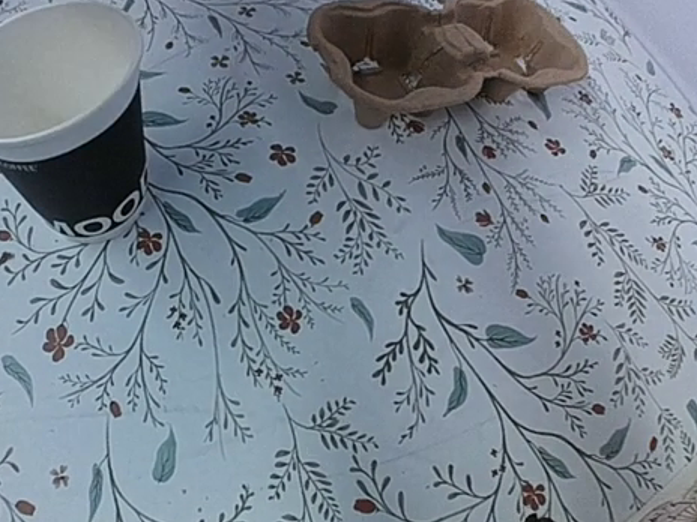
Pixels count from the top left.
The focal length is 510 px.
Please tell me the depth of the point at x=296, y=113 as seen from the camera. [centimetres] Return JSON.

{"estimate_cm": 32.1}

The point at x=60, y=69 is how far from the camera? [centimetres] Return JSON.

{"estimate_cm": 20.0}

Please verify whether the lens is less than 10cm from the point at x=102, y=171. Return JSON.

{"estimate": false}

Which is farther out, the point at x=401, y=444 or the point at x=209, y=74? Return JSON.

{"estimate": "point at x=209, y=74"}

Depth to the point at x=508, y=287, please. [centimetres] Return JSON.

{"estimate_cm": 29.5}

